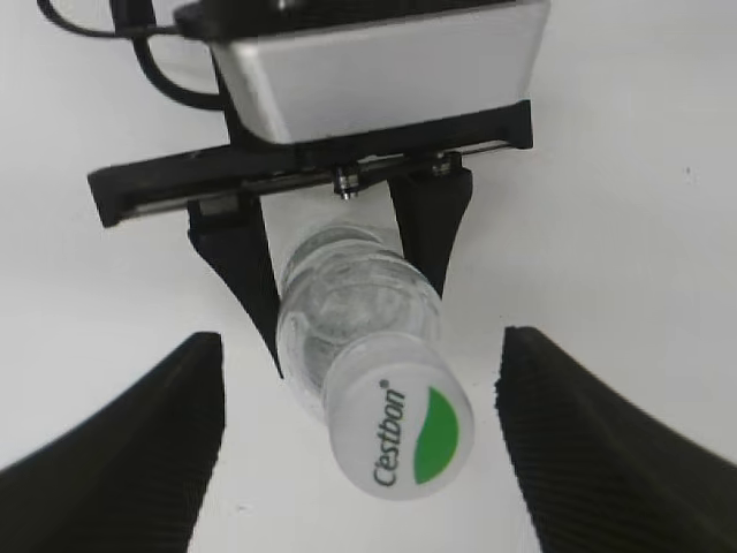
the cap located at x=405, y=430 alignment move from the gripper axis: 0.008 m to the right; 0.011 m down.
